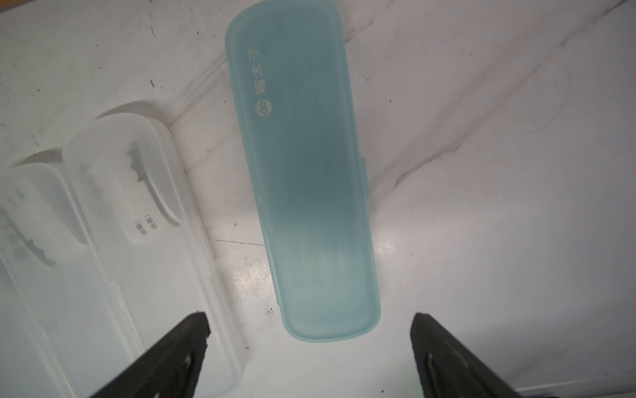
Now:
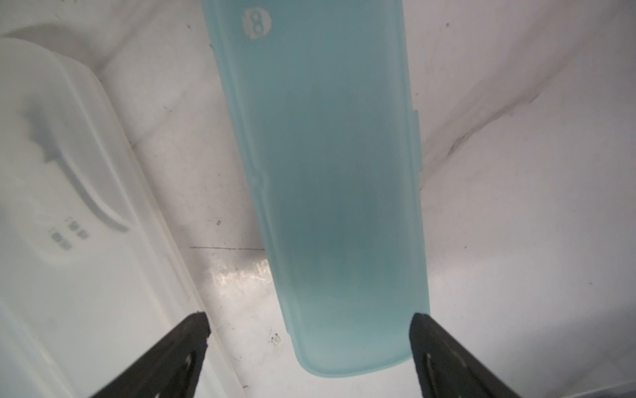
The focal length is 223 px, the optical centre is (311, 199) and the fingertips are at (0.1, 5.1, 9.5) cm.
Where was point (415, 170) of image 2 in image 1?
[364, 197]
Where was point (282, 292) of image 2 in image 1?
[275, 277]
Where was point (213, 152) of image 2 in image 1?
[234, 178]
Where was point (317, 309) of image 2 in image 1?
[298, 290]
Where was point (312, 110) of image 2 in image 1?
[297, 155]
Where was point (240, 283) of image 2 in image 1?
[247, 267]
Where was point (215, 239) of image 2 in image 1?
[232, 235]
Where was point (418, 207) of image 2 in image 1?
[367, 224]
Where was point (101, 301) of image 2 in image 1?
[159, 271]
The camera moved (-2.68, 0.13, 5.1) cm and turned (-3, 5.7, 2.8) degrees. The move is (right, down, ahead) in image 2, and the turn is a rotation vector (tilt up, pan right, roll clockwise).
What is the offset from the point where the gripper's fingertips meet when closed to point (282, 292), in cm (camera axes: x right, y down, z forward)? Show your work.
In image 1: (275, 277)
Lens distortion: small
With the camera's turn undone = (275, 277) rotated by (3, -5.7, -2.8) degrees = (256, 268)
Parallax in x = 256 − 282 = -26 px
Pixels from centre = 256 − 311 = -55 px
Depth = (focal length × move right − pixels from centre × move ahead) / parallax = (223 × (-2.68) − (-55) × 5.1) / (-26) = (-597.64 − (-280.5)) / (-26) = -317.14 / (-26) = 12.2 cm
Right of the camera ≈ -1.6 cm
Down from the camera ≈ 4.7 cm
Offset = (right, down, depth) − fingertips = (-1.6, 4.7, 12.2) − (0.1, 5.1, 9.5) = (-1.7, -0.4, 2.7) cm
Is that point where the fingertips would close? no
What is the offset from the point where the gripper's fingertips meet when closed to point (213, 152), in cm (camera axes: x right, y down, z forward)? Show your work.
In image 1: (234, 178)
Lens distortion: small, but non-square pixels can throw off triangulation
Depth ≈ 10.8 cm
Right of the camera ≈ -4.7 cm
Down from the camera ≈ -2.1 cm
Offset = (right, down, depth) − fingertips = (-4.7, -2.1, 10.8) − (0.1, 5.1, 9.5) = (-4.8, -7.2, 1.3) cm
Is that point where the fingertips would close? no
